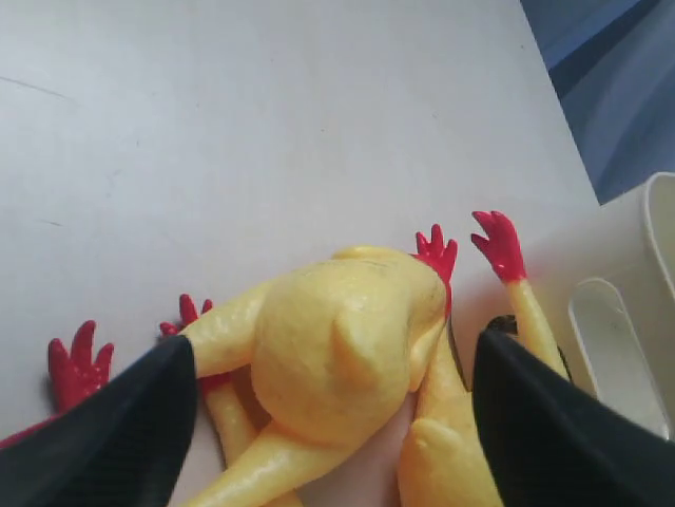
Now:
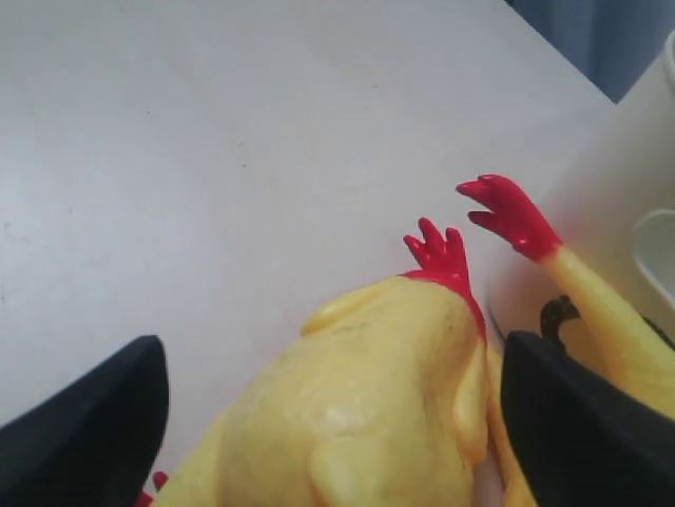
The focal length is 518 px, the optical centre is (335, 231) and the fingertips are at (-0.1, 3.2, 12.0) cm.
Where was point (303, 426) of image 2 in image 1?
[338, 296]
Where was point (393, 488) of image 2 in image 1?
[380, 348]
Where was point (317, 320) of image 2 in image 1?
[350, 252]
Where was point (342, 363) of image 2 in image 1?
[369, 276]
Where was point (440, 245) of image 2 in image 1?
[440, 249]
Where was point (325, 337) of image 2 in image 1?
[356, 261]
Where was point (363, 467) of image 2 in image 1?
[369, 329]
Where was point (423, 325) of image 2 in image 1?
[419, 284]
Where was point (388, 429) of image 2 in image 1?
[388, 319]
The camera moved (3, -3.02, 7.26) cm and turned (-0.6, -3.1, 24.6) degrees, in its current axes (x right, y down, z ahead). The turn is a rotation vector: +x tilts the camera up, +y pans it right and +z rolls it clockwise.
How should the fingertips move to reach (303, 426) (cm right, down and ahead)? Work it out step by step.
Same point in image 1: (338, 296)
Lens distortion: small
Without the rotation = (338, 296) rotated by (0.6, 3.1, -24.6) degrees = (391, 278)
Disparity in y = 278 - 426 = -148 px
Pixels from centre = 278 - 231 = 47 px
Depth = (focal length * move down - pixels from centre * move ahead) / disparity = (518 * (-3.02) - 47 * 7.26) / (-148) = (-1564.36 - 341.22) / (-148) = -1905.58 / (-148) = 12.9 cm
Right of the camera = (x - centre x) * depth / focal length = (303 - 335) * 12.9 / 518 = -0.8 cm
Down from the camera = (y - centre y) * depth / focal length = (426 - 231) * 12.9 / 518 = 4.9 cm
From the fingertips = (right, down, depth) - fingertips = (-0.8, 4.9, 12.9) - (-0.1, 3.2, 12.0) = (-0.7, 1.7, 0.9) cm
Between the fingers? maybe
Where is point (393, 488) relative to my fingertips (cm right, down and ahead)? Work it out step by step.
Same point in image 1: (380, 348)
Lens distortion: small
Without the rotation = (380, 348) rotated by (0.6, 3.1, -24.6) degrees = (451, 308)
Disparity in y = 308 - 488 = -180 px
Pixels from centre = 308 - 231 = 77 px
Depth = (focal length * move down - pixels from centre * move ahead) / disparity = (518 * (-3.02) - 77 * 7.26) / (-180) = (-1564.36 - 559.02) / (-180) = -2123.38 / (-180) = 11.8 cm
Right of the camera = (x - centre x) * depth / focal length = (393 - 335) * 11.8 / 518 = 1.3 cm
Down from the camera = (y - centre y) * depth / focal length = (488 - 231) * 11.8 / 518 = 5.9 cm
From the fingertips = (right, down, depth) - fingertips = (1.3, 5.9, 11.8) - (-0.1, 3.2, 12.0) = (1.4, 2.7, -0.2) cm
Between the fingers? no
